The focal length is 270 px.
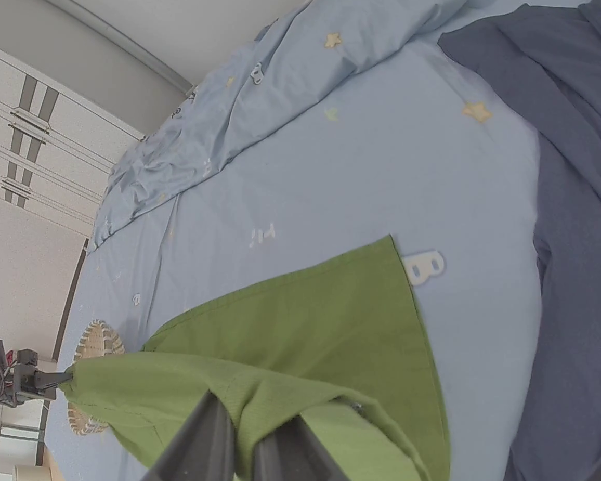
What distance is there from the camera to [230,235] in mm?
454

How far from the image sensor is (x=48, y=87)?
2.462 feet

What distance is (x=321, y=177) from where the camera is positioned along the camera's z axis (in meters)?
0.389

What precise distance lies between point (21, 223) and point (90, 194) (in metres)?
1.115

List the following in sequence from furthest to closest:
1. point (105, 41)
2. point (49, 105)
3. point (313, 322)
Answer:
point (105, 41)
point (49, 105)
point (313, 322)

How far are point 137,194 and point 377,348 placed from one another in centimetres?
82.1

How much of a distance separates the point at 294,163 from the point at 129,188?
0.653 meters

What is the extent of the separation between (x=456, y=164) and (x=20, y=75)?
1.547 m

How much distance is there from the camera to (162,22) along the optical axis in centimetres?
104.2

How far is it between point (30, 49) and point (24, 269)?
90.47 inches

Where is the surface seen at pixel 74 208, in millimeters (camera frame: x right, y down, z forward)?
(-1686, -258, 1565)

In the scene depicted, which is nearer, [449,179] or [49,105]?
[449,179]

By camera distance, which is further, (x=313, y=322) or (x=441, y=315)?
(x=313, y=322)

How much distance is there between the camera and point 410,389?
0.218m

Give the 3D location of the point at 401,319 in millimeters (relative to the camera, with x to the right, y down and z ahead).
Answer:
(98, 73, 251)

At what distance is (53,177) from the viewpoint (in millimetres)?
1240

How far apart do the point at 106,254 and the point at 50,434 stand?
2.670 ft

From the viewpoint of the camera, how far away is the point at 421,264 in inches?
10.51

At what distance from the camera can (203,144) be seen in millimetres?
575

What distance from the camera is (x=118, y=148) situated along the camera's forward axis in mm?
1166

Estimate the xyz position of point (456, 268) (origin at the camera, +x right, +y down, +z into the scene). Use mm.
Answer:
(149, 25, 246)

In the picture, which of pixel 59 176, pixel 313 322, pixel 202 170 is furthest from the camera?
pixel 59 176

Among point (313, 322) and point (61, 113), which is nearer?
point (313, 322)
